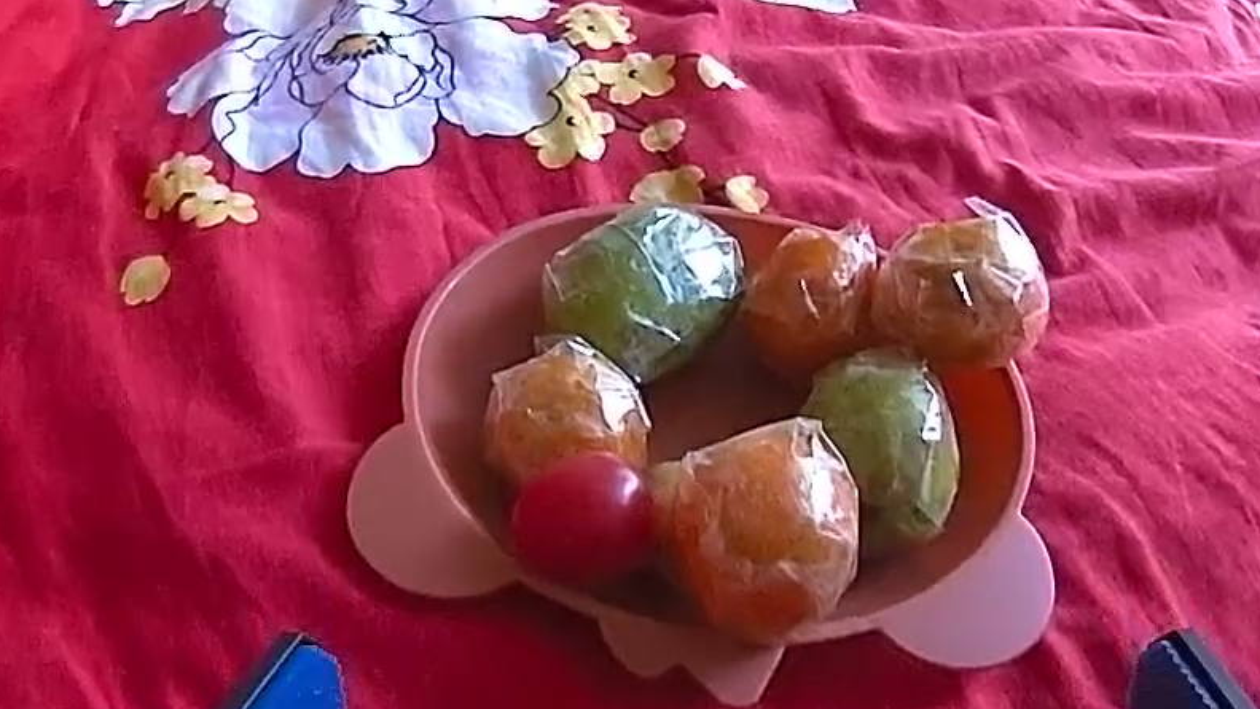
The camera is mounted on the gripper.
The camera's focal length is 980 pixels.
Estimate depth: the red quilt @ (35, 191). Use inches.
Close to 10.4 inches.
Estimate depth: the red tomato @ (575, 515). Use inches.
Close to 7.8 inches.
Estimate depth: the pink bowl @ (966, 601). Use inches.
Close to 8.3 inches.
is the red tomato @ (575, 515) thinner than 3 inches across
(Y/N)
Y.
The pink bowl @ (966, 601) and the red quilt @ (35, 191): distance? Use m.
That's roughly 0.310 meters.
